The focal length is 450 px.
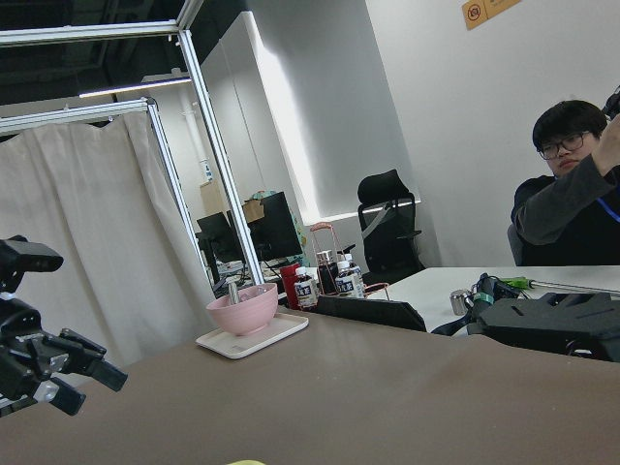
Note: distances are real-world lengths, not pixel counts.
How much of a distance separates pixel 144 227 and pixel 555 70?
6.997 ft

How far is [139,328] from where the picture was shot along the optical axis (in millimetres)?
1777

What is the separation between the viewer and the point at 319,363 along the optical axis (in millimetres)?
832

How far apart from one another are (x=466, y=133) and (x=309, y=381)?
2.427 meters

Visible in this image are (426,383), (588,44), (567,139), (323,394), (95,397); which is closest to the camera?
(426,383)

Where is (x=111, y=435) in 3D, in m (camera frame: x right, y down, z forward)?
(-0.350, 0.359, 0.784)

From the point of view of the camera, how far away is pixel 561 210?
1.070m

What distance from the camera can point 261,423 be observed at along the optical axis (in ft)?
2.184

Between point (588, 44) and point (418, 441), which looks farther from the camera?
point (588, 44)

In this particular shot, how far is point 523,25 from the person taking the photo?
234.3cm

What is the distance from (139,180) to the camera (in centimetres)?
185.8

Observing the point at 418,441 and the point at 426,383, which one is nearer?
the point at 418,441

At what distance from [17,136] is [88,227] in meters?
0.426

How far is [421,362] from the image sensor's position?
709mm

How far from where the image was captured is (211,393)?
842 mm

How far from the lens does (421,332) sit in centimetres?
83.3

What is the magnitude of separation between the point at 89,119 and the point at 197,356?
3.990ft

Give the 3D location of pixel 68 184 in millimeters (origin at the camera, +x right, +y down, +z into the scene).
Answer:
(-934, -179, 1721)

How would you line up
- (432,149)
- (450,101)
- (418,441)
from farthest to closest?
(432,149) → (450,101) → (418,441)

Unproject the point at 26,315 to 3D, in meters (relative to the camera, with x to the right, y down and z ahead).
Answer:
(-0.328, 0.097, 0.516)

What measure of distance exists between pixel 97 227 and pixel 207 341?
32.87 inches

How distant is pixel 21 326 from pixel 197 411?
370mm
